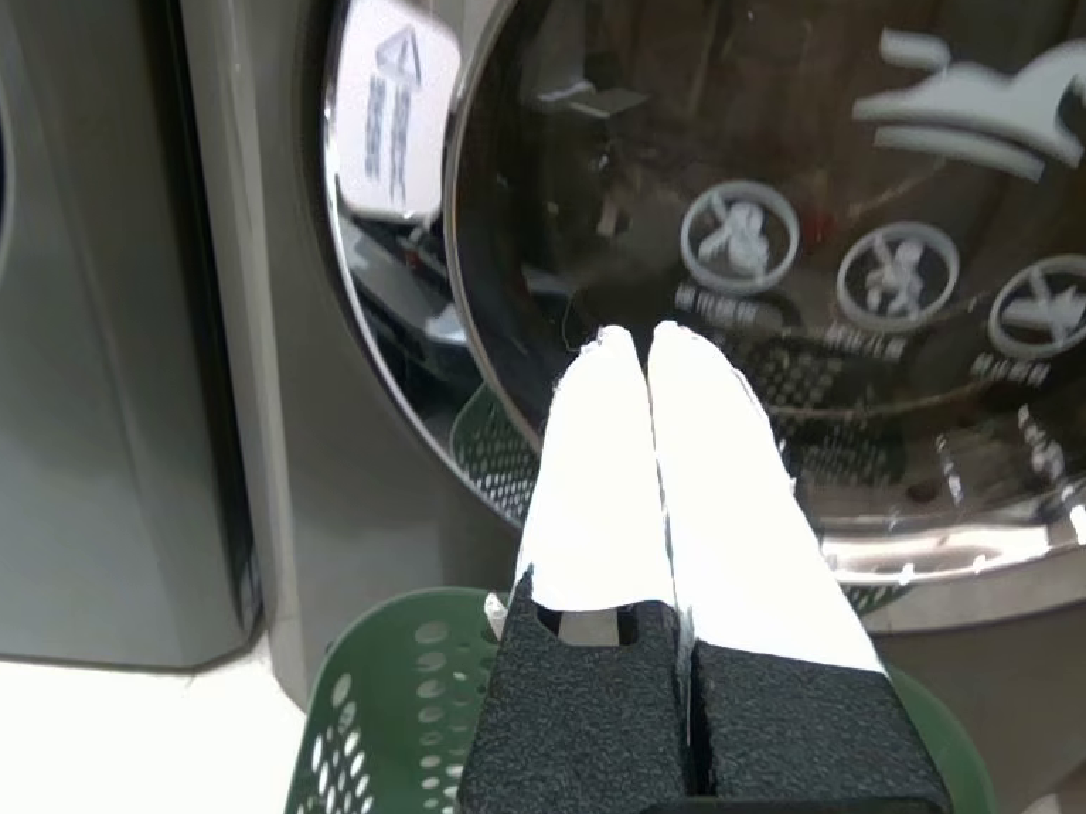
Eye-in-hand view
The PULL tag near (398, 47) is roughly 47 millimetres across.
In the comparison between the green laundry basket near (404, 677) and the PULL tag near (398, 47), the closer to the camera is the PULL tag.
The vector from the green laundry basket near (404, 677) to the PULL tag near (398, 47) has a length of 400 millimetres.
